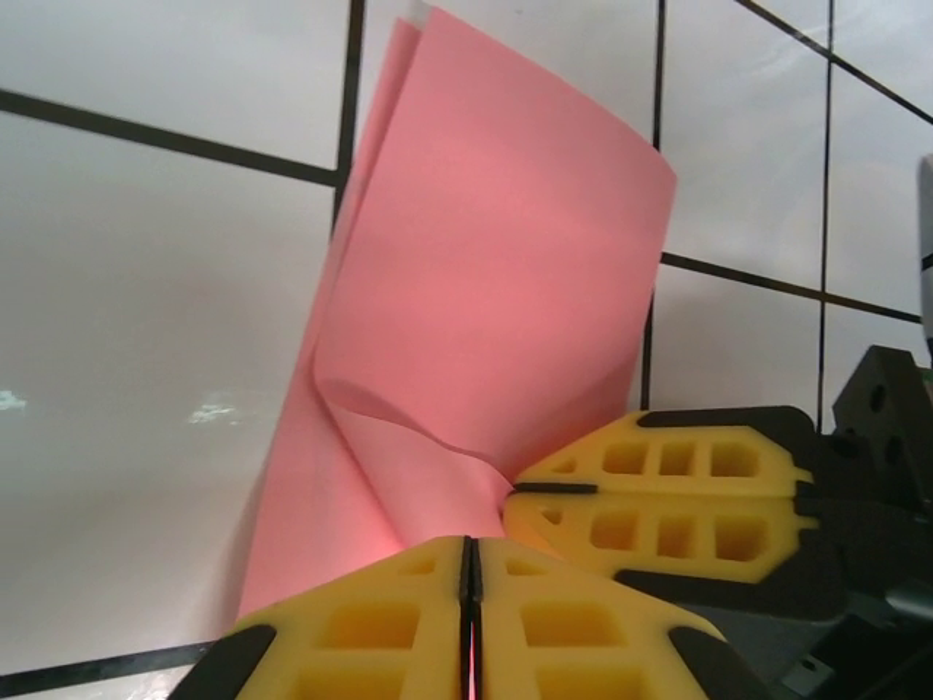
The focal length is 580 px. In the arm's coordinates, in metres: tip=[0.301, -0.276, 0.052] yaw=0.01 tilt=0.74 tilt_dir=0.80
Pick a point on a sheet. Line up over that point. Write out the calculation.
Sheet: pixel (481, 292)
Going straight down, the gripper lands at: (366, 509)
Offset right in the picture ≈ 0.031 m
Offset up in the picture ≈ 0.052 m
Picture right, in the arm's axes = (cos(yaw), sin(yaw)) = (cos(0.01), sin(0.01)) = (1.000, 0.010)
Picture up, in the arm's axes = (-sin(yaw), cos(yaw)) = (-0.010, 1.000)
Move = offset right × picture right + offset up × picture up = 0.031 × (1.000, 0.010) + 0.052 × (-0.010, 1.000) = (0.030, 0.052) m
Goal = tip + move = (0.301, -0.276) + (0.030, 0.052) = (0.331, -0.224) m
Distance to move = √(0.030² + 0.052²) = 0.060 m
Lined up before the move (within 0.02 m)? 0.060 ≥ 0.02, so no
